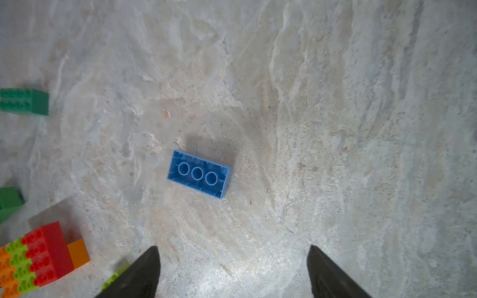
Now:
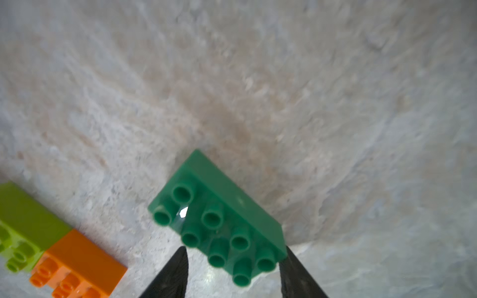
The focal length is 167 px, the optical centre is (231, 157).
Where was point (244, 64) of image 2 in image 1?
[245, 229]
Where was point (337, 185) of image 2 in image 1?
[289, 287]
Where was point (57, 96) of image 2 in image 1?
[168, 229]
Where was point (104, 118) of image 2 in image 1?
[185, 240]
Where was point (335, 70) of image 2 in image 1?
[279, 236]
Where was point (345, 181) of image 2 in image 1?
[292, 285]
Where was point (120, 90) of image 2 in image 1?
[195, 231]
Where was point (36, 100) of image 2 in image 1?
[158, 229]
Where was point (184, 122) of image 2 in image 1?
[219, 247]
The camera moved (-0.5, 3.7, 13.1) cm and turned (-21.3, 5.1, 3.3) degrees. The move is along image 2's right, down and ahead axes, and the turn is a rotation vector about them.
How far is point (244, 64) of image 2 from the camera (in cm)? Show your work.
In image 1: (245, 229)
Lens distortion: small, but non-square pixels can throw off triangulation
Estimated depth ≈ 7.0 cm
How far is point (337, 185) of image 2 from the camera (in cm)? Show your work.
In image 1: (289, 287)
Lens distortion: small, but non-square pixels can throw off triangulation
Estimated depth ≈ 8.4 cm
